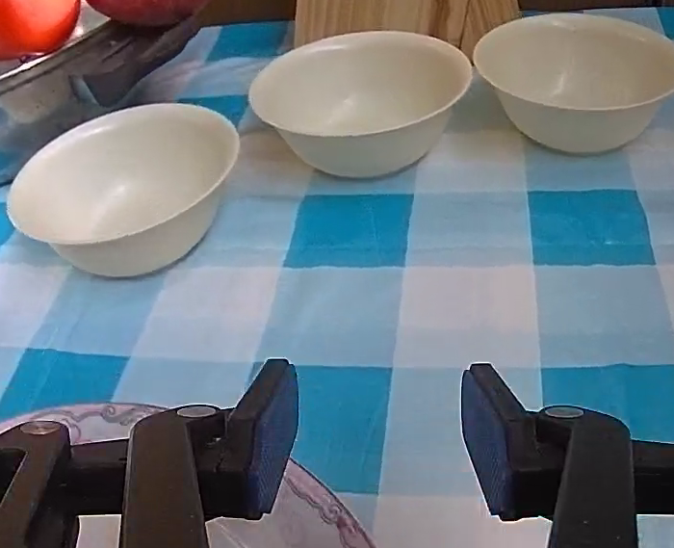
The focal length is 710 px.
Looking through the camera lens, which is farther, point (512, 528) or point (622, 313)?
point (622, 313)

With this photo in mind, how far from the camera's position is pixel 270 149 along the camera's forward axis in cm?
40.6

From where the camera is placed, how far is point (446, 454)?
24.4cm

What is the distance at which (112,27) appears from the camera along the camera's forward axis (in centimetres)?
38.4

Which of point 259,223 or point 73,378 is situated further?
point 259,223

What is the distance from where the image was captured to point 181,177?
35.5cm

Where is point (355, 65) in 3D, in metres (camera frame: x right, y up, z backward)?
(0.010, 0.120, -0.404)

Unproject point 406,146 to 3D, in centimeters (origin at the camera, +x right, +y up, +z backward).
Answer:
(3.4, 6.1, -34.3)

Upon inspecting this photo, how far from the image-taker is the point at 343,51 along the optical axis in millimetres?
403

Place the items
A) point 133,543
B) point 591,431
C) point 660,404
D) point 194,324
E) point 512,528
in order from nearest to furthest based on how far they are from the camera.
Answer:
point 133,543
point 591,431
point 512,528
point 660,404
point 194,324

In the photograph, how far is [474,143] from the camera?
0.38 metres

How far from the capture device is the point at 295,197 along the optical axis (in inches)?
14.56

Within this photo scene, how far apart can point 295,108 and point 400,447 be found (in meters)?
0.21

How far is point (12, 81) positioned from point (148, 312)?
154mm

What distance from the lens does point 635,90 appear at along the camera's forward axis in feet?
1.20

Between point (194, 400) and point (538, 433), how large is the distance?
0.20 metres

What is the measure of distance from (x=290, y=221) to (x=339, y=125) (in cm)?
7.9

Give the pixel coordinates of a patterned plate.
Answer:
(326, 512)
